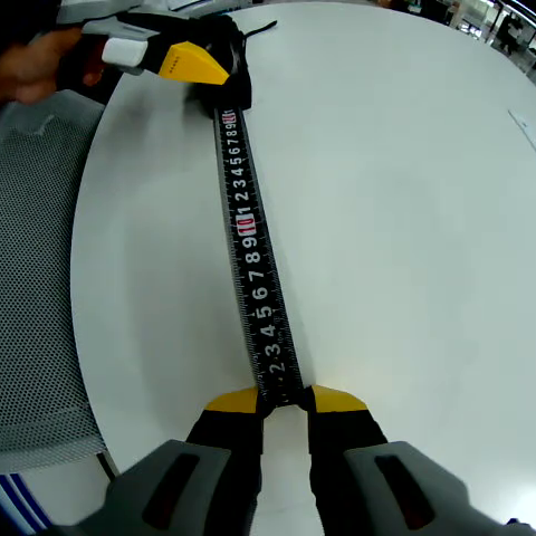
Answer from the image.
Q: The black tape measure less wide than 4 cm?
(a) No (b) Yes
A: b
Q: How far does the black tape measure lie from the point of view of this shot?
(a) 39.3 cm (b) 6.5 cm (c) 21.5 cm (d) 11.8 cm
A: d
